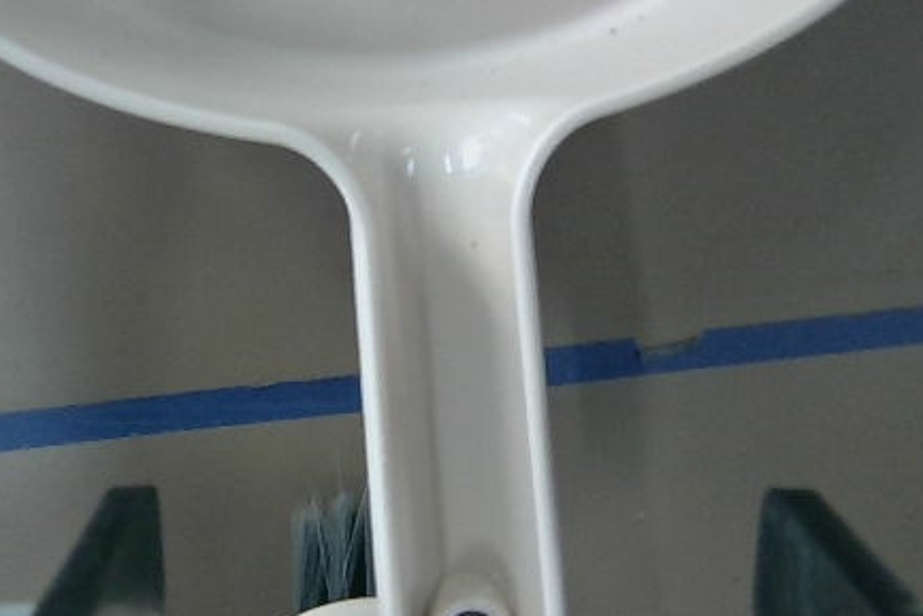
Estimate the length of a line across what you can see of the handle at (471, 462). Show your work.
Real span ≈ 3.0 cm
Edges: (370, 469), (549, 457)
Apparent span = √((549 - 370)² + (469 - 457)²) = 179 px
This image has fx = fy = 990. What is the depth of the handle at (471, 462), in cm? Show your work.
Depth = focal length × real span / apparent span = 990 × 3.0 / 179 = 16.6 cm
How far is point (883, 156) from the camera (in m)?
0.231
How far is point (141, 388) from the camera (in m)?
0.235
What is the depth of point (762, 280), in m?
0.234
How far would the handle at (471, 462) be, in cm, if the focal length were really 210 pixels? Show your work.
Depth = focal length × real span / apparent span = 210 × 3.0 / 179 = 3.5 cm
